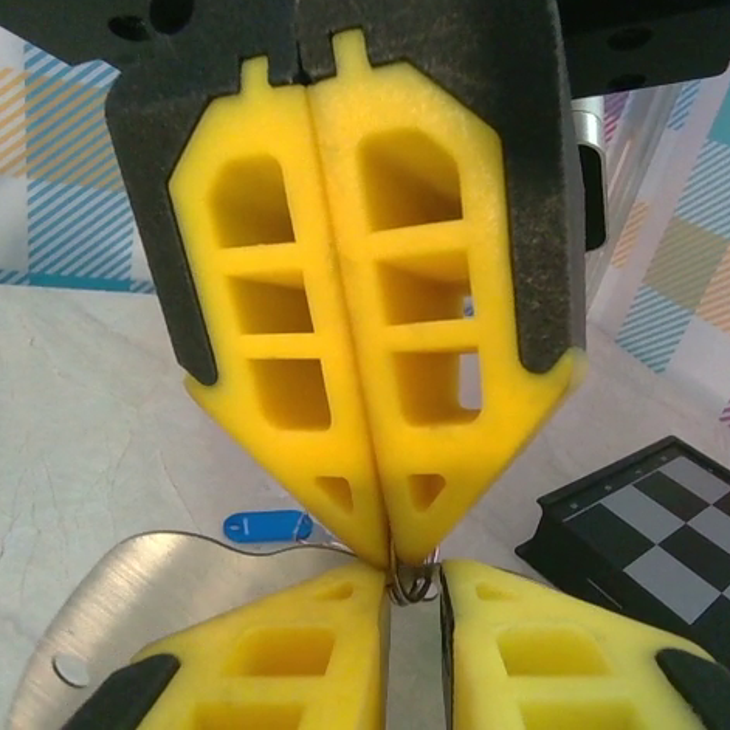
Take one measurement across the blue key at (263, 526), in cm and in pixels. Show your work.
Physical span: about 4.7 cm
Endpoints: (223, 529), (311, 524)
Span in pixels = sqrt((311 - 223)^2 + (529 - 524)^2) = 88 px
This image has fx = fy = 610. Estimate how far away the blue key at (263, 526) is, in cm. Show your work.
Depth = focal length * physical span / span in pixels = 610 * 4.7 / 88 = 32.6 cm
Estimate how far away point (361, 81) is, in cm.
6.0
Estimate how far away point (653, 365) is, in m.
0.727
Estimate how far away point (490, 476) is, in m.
0.073
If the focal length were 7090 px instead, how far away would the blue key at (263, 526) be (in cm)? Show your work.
Depth = focal length * physical span / span in pixels = 7090 * 4.7 / 88 = 378.7 cm
